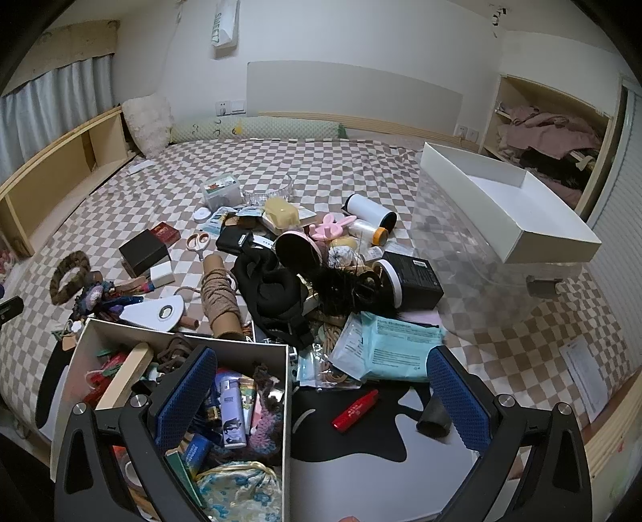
Q: Depth reading at the point at (340, 391)?
A. 13.3 centimetres
B. 31.2 centimetres
C. 8.7 centimetres
D. 20.4 centimetres
A: B. 31.2 centimetres
Q: Which lies at a shorter distance from the camera: the point at (292, 132) or the point at (270, 442)?
A. the point at (292, 132)
B. the point at (270, 442)
A: B. the point at (270, 442)
Q: Work out how far the point at (469, 217) is from the camera's viewpoint.
A. 14.1 centimetres
B. 27.0 centimetres
A: B. 27.0 centimetres
Q: How far apart are the point at (292, 132) and the point at (469, 217) in real space, point to point?
A. 149.7 centimetres
B. 97.3 centimetres
A: B. 97.3 centimetres
Q: How far into the scene is the point at (439, 78), counting from the camera?
A. 17.5 centimetres
B. 166.4 centimetres
C. 37.0 centimetres
D. 78.5 centimetres
A: D. 78.5 centimetres
Q: Say the depth of the point at (334, 357).
A. 45.1 centimetres
B. 32.1 centimetres
C. 22.8 centimetres
D. 16.2 centimetres
A: B. 32.1 centimetres
Q: Tell me how far into the scene the point at (517, 391) sits, measured from the camera.
A. 17.2 centimetres
B. 29.1 centimetres
C. 49.2 centimetres
A: B. 29.1 centimetres
Q: how far is it the point at (334, 357) to the point at (270, 442)
A. 52.1 centimetres
B. 23.1 centimetres
C. 34.7 centimetres
D. 15.4 centimetres
A: D. 15.4 centimetres
